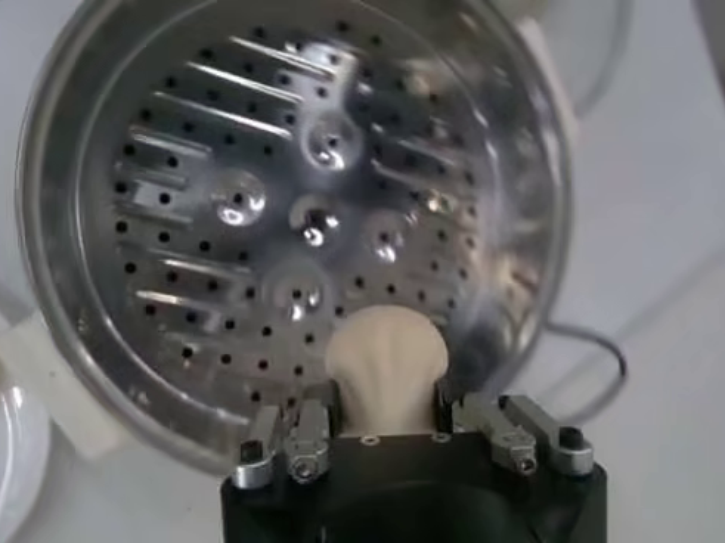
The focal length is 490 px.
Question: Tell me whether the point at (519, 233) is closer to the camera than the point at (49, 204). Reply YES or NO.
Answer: NO

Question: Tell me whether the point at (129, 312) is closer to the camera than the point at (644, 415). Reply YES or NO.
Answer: YES

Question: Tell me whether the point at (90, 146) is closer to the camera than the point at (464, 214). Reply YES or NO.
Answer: YES

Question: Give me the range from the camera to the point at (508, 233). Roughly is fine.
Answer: 33 centimetres

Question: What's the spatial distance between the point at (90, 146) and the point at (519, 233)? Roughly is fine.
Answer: 27 centimetres

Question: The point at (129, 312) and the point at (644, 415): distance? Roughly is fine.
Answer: 59 centimetres

